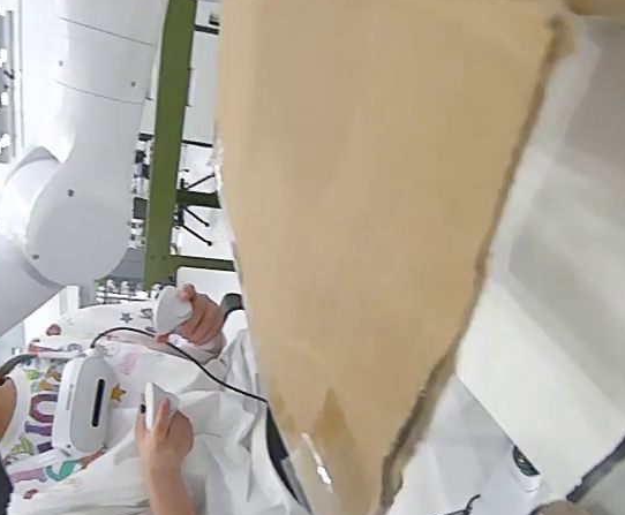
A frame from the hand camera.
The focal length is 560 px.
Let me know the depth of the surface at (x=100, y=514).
77 cm
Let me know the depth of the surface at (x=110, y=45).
45 cm
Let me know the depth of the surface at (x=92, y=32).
44 cm
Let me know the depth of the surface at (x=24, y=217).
46 cm
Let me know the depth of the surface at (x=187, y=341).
89 cm
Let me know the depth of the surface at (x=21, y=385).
84 cm
